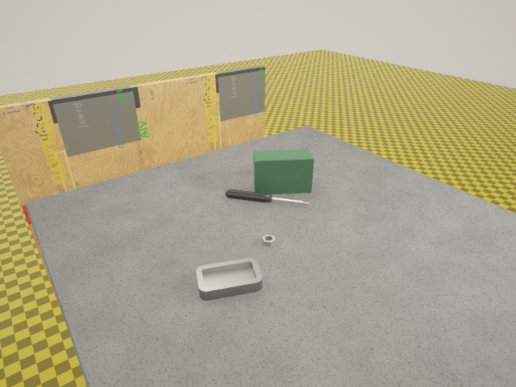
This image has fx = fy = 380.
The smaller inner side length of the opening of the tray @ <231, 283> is 3 cm.
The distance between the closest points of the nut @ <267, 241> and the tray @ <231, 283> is 5 cm.
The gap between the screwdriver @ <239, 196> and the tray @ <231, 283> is 15 cm.
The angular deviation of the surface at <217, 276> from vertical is 89°.
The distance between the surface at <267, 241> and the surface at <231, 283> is 10 cm.
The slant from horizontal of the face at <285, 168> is 90°.
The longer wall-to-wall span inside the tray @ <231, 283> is 6 cm.
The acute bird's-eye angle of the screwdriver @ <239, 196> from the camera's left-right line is 13°.
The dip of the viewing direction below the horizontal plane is 30°.
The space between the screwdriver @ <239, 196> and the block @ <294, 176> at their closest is 1 cm.
